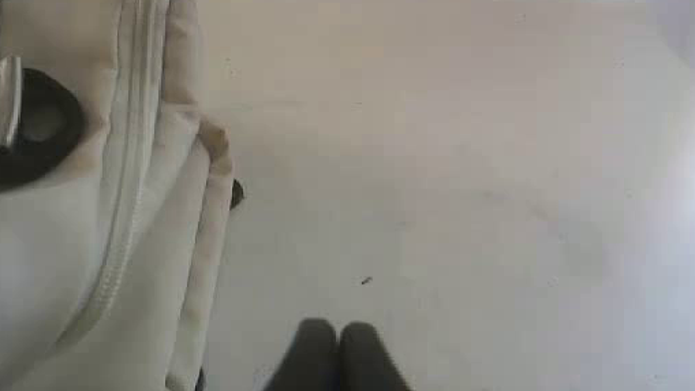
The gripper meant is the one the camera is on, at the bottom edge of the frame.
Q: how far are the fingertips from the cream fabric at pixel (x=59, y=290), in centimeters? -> 14.9
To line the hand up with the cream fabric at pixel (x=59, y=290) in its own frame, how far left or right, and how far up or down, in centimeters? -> left by 9.5 / down by 4.2
